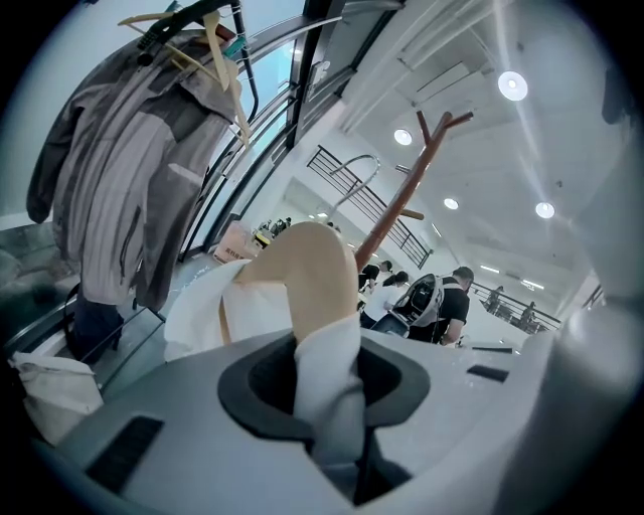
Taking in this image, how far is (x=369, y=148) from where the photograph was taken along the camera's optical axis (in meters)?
4.332

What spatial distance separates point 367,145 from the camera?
169.16 inches

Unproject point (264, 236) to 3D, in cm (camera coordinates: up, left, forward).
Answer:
(43.0, 131.0, 338.5)

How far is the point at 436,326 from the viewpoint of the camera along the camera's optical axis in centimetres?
85.1

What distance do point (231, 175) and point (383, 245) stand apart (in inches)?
195.93

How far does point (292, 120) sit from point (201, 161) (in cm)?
230.2

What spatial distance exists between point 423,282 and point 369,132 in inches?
196.03

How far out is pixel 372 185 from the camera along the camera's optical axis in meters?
4.679

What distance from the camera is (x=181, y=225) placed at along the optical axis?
1.070 ft

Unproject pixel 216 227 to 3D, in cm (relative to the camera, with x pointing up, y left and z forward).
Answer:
(41.4, 155.5, 200.4)

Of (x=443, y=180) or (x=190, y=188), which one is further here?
(x=443, y=180)

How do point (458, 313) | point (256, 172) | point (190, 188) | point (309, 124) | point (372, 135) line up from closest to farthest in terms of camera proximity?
1. point (190, 188)
2. point (458, 313)
3. point (256, 172)
4. point (309, 124)
5. point (372, 135)

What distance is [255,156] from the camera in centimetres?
172.5

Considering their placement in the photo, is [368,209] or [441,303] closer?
[441,303]

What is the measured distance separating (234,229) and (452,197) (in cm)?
662.6

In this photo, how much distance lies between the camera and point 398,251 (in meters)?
5.397

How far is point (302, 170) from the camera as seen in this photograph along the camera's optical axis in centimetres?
405.7

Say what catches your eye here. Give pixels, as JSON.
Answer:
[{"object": "wooden hanger", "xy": [312, 271]}]
